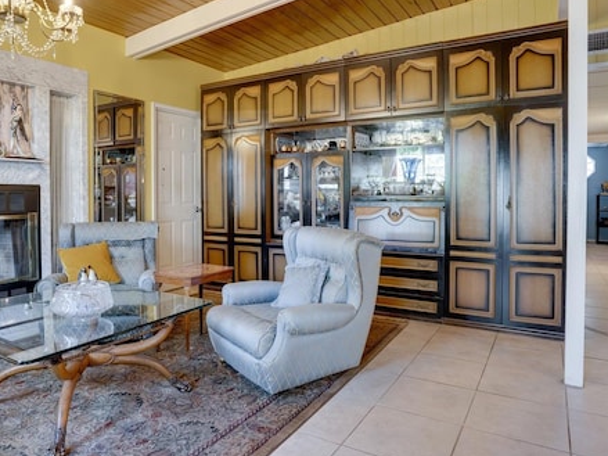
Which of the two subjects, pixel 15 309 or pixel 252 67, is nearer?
pixel 15 309

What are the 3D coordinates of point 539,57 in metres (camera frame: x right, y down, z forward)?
(1.94, -1.42, 3.66)

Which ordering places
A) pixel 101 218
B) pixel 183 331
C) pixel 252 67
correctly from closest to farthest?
pixel 183 331, pixel 101 218, pixel 252 67

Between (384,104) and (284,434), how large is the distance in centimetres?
319

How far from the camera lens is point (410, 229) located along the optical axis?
4.27 metres

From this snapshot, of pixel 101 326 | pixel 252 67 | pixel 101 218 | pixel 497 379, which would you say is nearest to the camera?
pixel 101 326

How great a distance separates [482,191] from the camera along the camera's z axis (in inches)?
156

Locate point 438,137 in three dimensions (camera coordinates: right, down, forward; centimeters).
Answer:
(133, -91, 440)

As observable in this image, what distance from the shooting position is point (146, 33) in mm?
4411

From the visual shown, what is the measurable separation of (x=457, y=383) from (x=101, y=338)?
7.06ft

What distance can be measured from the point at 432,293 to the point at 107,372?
2846 millimetres

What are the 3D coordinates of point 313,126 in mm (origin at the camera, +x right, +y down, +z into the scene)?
(101, -1123, 4769)

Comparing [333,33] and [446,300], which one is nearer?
[446,300]

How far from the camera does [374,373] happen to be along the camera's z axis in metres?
3.00

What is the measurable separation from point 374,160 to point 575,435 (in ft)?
10.3

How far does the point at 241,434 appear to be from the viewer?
223cm

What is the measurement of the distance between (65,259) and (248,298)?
1.60 meters

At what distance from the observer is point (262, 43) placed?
512 centimetres

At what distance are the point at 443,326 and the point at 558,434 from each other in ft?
5.87

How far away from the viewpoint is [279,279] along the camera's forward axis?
5028 millimetres

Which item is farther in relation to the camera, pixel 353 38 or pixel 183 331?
pixel 353 38

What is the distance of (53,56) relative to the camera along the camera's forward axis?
3851 millimetres

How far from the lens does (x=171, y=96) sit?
16.9 ft
